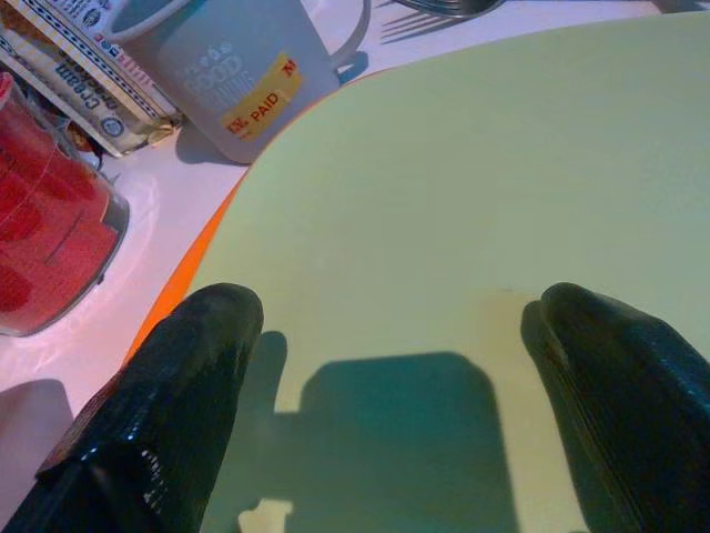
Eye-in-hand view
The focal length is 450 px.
Depth reading at the spot at (151,188)? 0.285 meters
Could you estimate how far the spot at (4,67) is from the camera? 0.278 meters
how far between the spot at (94,183) and the spot at (4,67) 0.104 meters
How much further from the lens than the spot at (466,423) is the spot at (94,183)? 0.159 meters
What's the distance from my viewpoint to the spot at (34,384)? 0.227 meters
